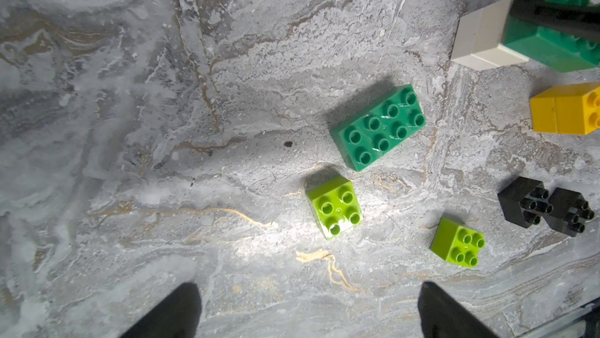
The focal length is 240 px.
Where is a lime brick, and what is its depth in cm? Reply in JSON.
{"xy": [334, 204], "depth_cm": 16.3}
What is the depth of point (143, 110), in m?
0.142
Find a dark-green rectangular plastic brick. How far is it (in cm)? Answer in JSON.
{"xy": [381, 126], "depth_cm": 16.3}
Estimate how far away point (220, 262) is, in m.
0.169
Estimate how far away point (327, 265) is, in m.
0.191
